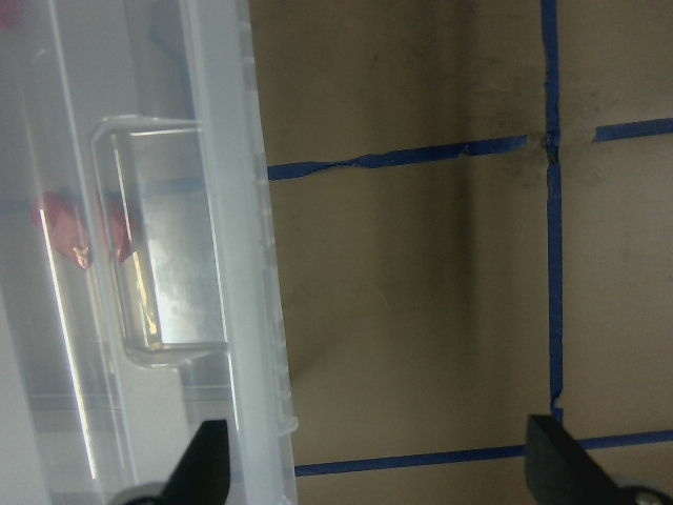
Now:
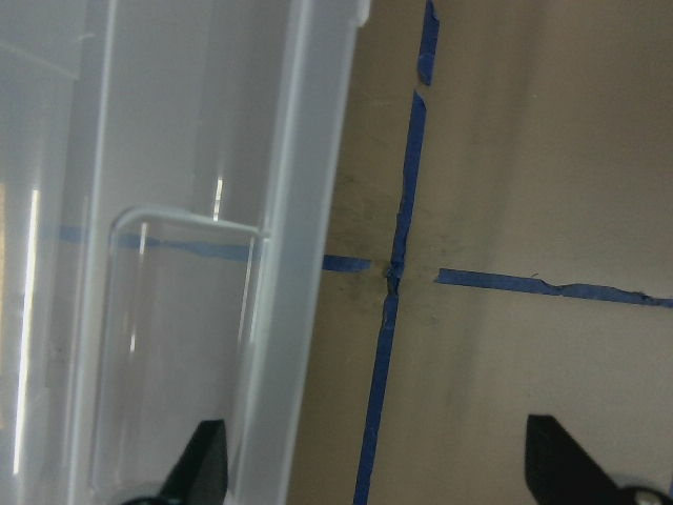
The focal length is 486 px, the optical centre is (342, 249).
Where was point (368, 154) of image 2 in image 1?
[505, 31]
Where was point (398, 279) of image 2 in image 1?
[556, 147]
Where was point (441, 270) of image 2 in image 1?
[597, 129]
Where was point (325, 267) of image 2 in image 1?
[483, 152]
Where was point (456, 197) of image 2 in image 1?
[600, 51]
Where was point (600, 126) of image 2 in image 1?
out of view
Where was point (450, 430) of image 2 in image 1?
[633, 283]
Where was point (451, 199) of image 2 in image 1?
[596, 55]
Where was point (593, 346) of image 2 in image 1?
out of view
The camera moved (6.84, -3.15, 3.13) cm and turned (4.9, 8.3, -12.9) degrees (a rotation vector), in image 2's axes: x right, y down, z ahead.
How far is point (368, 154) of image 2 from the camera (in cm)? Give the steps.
In image 1: (505, 31)
Lens distortion: small
Corrected for the turn = (505, 31) rotated by (-4.9, -8.3, 12.9) degrees = (463, 118)
Disparity in x = 463 − 368 = 95 px
Pixels from centre = 463 − 342 = 121 px
Depth = (focal length × move right − pixels from centre × move ahead) ÷ disparity = (486 × 6.84 − 121 × 3.13) ÷ 95 = (3324.24 − 378.73) ÷ 95 = 2945.51 ÷ 95 = 31.0 cm
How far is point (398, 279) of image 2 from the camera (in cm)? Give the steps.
In image 1: (556, 147)
Lens distortion: small
Corrected for the turn = (556, 147) rotated by (-4.9, -8.3, 12.9) degrees = (487, 233)
Disparity in x = 487 − 398 = 89 px
Pixels from centre = 487 − 342 = 145 px
Depth = (focal length × move right − pixels from centre × move ahead) ÷ disparity = (486 × 6.84 − 145 × 3.13) ÷ 89 = (3324.24 − 453.85) ÷ 89 = 2870.39 ÷ 89 = 32.3 cm
